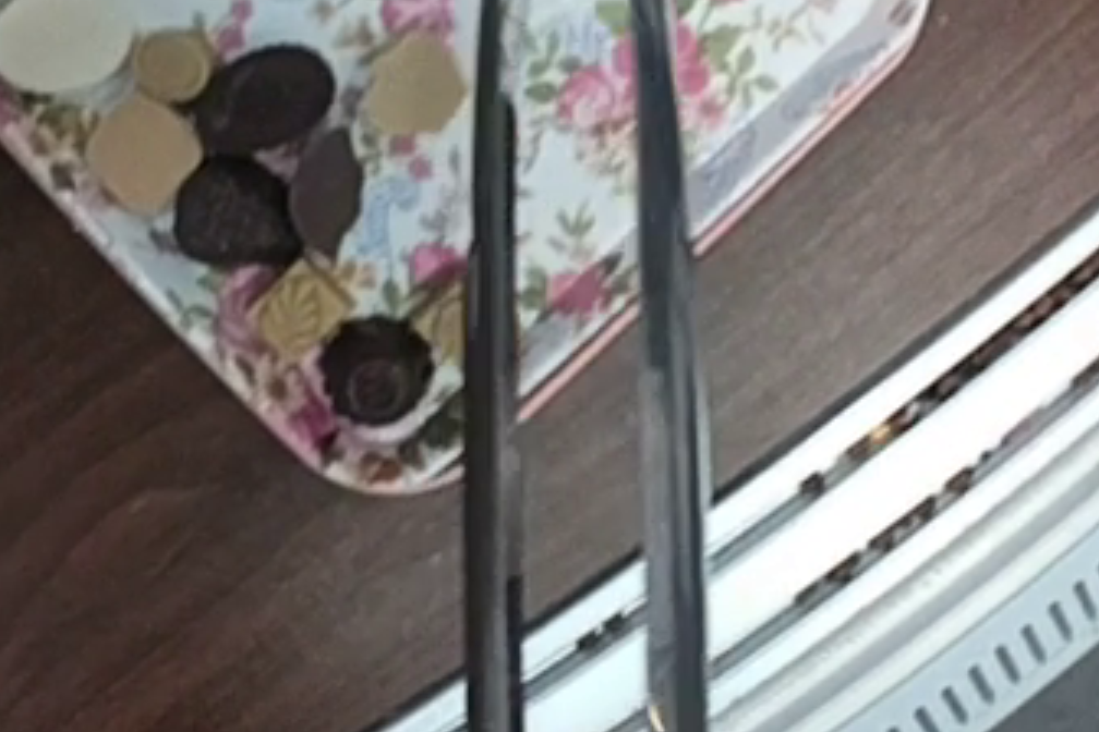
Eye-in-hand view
width of the chocolate at (x=374, y=361) in cm? Answer: Approx. 2.8cm.
